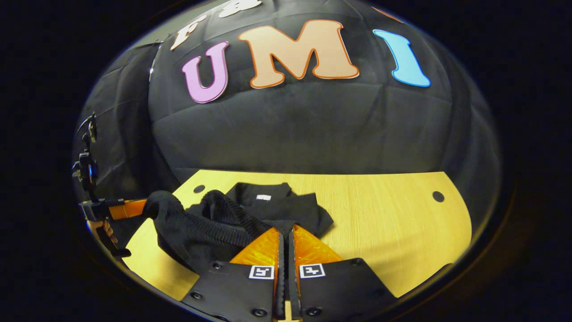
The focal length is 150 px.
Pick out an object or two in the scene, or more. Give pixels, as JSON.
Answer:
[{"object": "thick roll", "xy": [196, 223]}]

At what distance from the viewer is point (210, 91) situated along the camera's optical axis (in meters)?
0.423

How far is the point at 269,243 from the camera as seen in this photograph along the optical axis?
104mm

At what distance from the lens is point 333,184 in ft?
1.570

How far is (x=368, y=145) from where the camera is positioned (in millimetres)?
418

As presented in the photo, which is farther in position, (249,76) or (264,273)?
(249,76)

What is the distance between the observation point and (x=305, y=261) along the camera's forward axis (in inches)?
3.10

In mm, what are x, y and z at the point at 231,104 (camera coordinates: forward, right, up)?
(460, -182, 291)

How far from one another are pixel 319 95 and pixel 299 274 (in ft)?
1.533

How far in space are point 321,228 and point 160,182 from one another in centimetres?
103.8

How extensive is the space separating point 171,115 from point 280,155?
1.899 feet

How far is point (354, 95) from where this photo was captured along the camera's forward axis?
0.340m

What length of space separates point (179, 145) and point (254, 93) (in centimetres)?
50.2

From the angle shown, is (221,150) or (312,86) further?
(221,150)

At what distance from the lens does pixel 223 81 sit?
0.397m

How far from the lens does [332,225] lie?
0.336 m

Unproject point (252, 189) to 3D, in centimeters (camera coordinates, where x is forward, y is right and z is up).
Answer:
(47.8, -9.7, -5.4)

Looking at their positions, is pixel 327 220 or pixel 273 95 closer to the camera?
pixel 327 220
